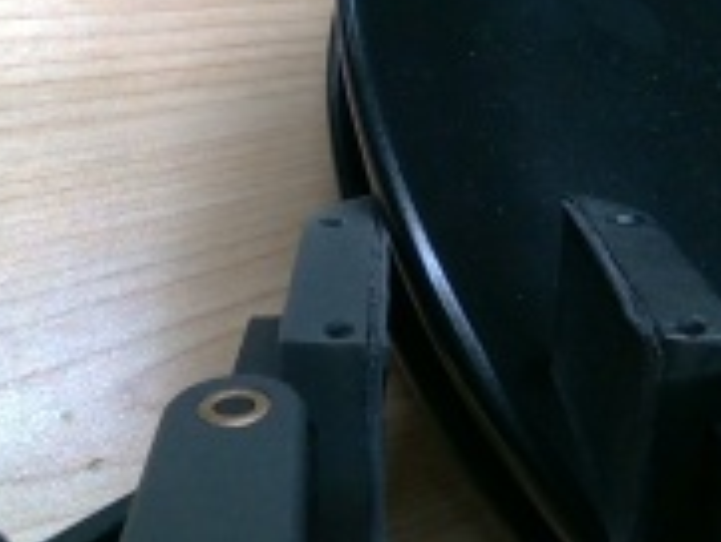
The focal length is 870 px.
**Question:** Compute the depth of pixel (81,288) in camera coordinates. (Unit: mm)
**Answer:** About 137 mm.

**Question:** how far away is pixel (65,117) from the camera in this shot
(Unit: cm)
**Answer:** Looks like 15.0 cm.

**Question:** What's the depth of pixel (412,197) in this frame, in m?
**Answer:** Its depth is about 0.096 m.

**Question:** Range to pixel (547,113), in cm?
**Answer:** 16.6 cm from the camera.

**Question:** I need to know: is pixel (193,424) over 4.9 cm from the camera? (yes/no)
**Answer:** yes

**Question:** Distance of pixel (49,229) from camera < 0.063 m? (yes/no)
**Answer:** no

